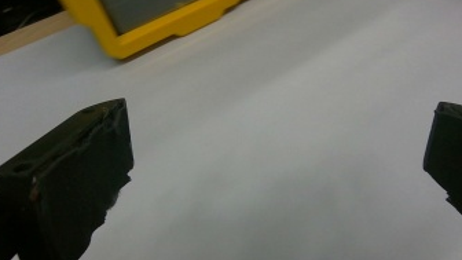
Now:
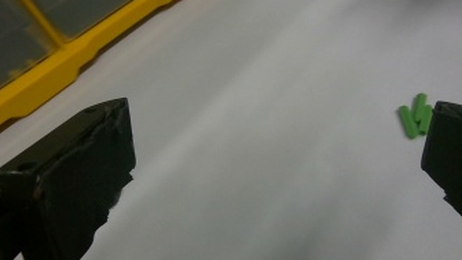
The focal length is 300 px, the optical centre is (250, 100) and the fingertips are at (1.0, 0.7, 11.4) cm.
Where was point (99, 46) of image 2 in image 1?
out of view
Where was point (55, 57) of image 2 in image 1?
out of view
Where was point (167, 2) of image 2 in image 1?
out of view
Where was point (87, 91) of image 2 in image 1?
[227, 27]
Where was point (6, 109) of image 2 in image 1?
[170, 27]
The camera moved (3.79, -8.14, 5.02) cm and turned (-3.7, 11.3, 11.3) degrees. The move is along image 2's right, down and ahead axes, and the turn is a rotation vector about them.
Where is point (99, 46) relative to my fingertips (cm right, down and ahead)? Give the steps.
Same point in image 1: out of view, so can't triangulate
Depth by eye ≈ 27.8 cm
Right of the camera = (x − centre x) × depth / focal length = (99 − 250) × 27.8 / 300 = -14.0 cm
Down from the camera = (y − centre y) × depth / focal length = (46 − 100) × 27.8 / 300 = -5.0 cm
Offset = (right, down, depth) − fingertips = (-14.0, -5.0, 27.8) − (1.0, 0.7, 11.4) = (-15.0, -5.7, 16.4) cm
Between the fingers? no
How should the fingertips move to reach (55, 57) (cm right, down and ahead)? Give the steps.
Same point in image 1: out of view, so can't triangulate
Depth by eye ≈ 25.6 cm
Right of the camera ≈ -16.8 cm
Down from the camera ≈ -3.8 cm
Offset = (right, down, depth) − fingertips = (-16.8, -3.8, 25.6) − (1.0, 0.7, 11.4) = (-17.8, -4.5, 14.2) cm
Between the fingers? no
